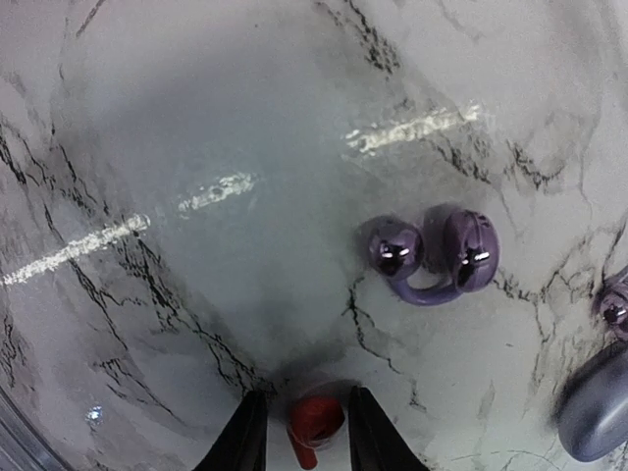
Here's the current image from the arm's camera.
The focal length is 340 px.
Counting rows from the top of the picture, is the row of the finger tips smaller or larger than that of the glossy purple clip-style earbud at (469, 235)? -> larger
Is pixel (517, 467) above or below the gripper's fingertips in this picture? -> below
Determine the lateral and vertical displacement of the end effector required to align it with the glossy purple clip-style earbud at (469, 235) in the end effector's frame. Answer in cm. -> 3.3 cm to the right and 5.9 cm up
